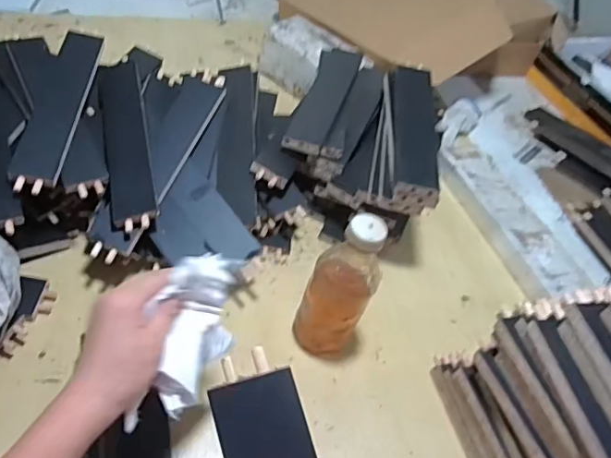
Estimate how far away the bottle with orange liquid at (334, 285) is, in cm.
60.1
